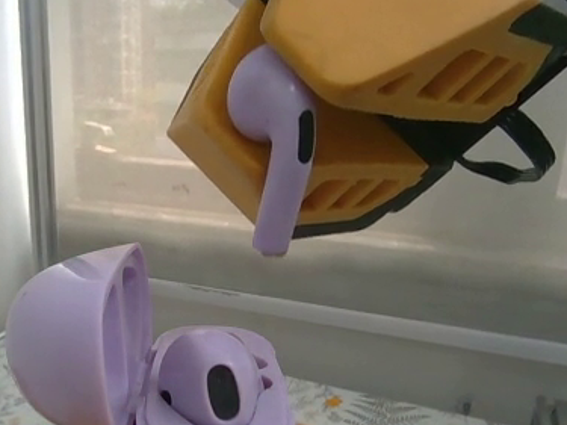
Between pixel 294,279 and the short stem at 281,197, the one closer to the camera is the short stem at 281,197.
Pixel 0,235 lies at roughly 862mm from the camera.
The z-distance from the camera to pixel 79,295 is 69mm.
